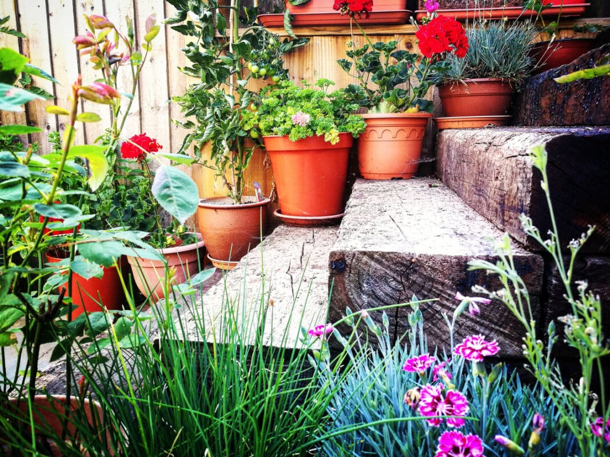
The distance between the lens and the pot rim at (x=396, y=115) is 154 cm.
The distance between the lens and the terracotta pot at (x=309, y=173) is 161 cm.
The distance between the lens and pixel (x=246, y=107) is 167 cm.
The distance between the lens and the flowering plant in pot at (x=307, y=147) is 158 cm.
The distance between the lens and the pot saucer at (x=471, y=121) is 150 cm.
The distance between the lens and pixel (x=355, y=267) is 89 cm.
